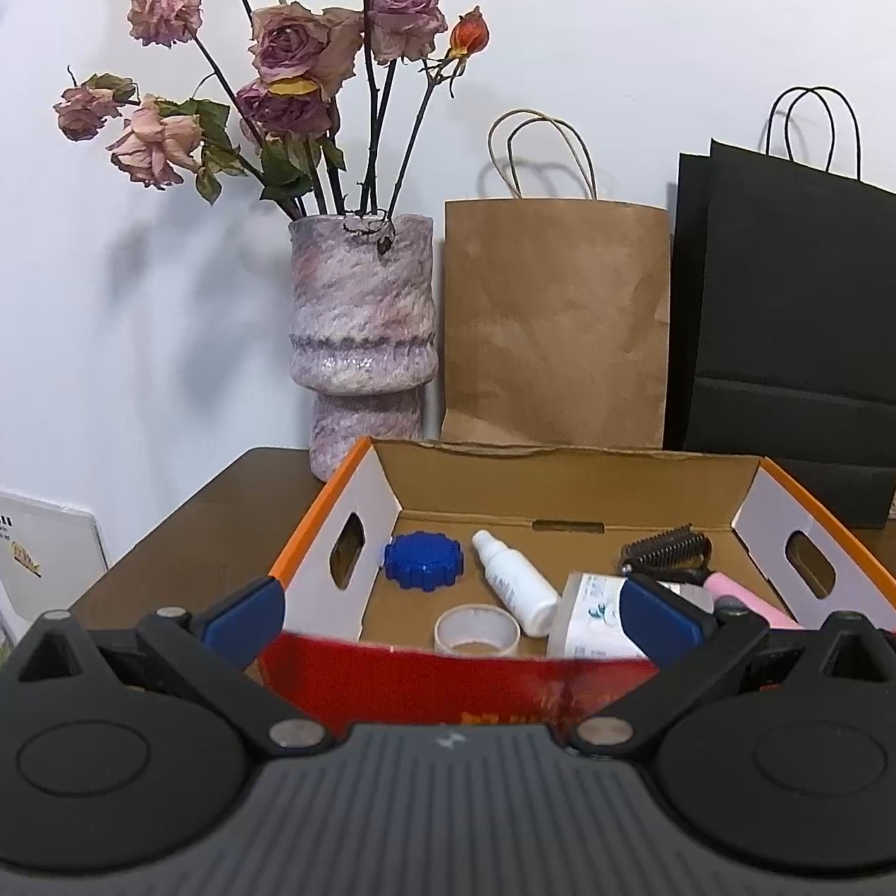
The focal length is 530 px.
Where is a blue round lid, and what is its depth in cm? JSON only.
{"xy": [421, 558], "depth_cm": 33.9}
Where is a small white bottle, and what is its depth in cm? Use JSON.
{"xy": [513, 581], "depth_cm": 30.3}
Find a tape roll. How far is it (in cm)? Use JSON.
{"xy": [476, 629], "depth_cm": 27.7}
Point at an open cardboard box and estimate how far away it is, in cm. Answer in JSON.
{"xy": [526, 480], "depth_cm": 40.4}
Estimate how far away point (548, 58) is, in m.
0.403
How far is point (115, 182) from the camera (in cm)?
49.7
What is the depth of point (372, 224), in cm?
37.0
